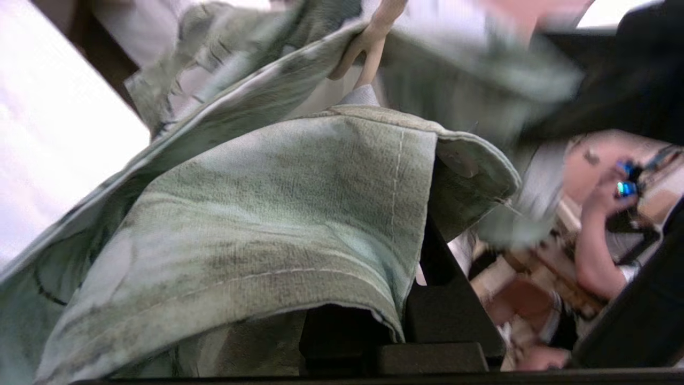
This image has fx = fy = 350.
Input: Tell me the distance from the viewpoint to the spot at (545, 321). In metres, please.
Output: 1.51 metres
